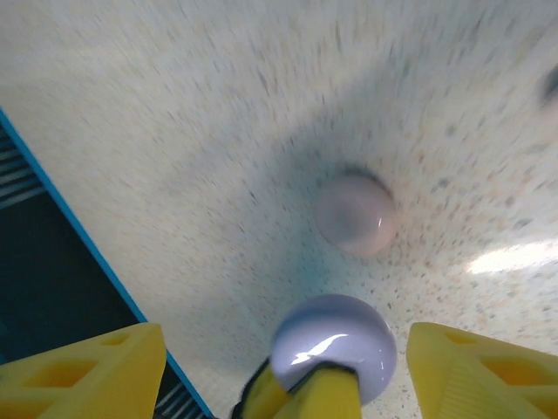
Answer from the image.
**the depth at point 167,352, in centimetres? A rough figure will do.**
roughly 61 cm

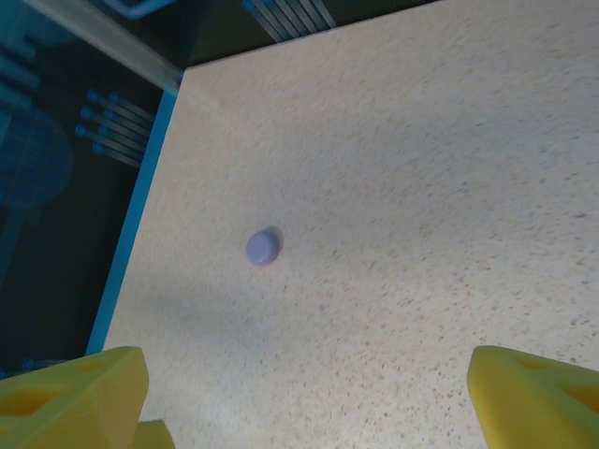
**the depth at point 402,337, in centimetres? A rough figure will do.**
roughly 39 cm

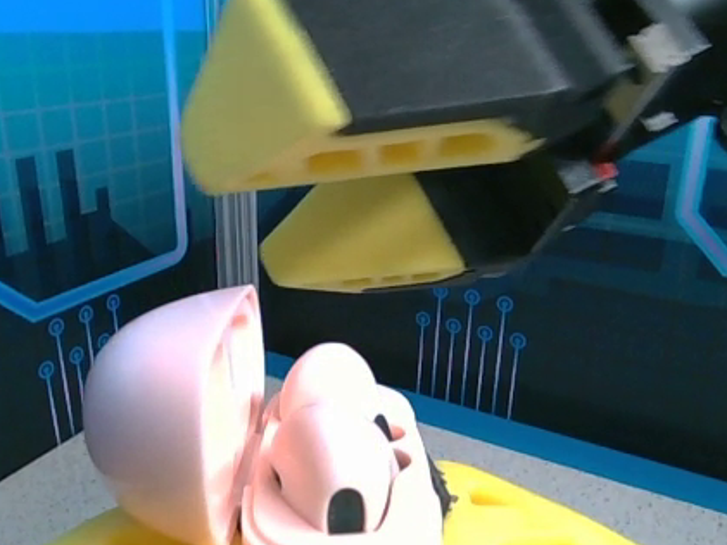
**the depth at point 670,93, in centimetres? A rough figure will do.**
roughly 15 cm

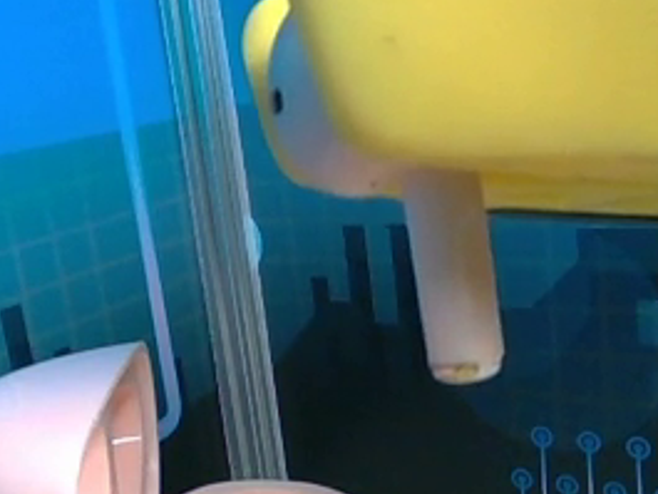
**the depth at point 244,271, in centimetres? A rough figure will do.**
roughly 85 cm

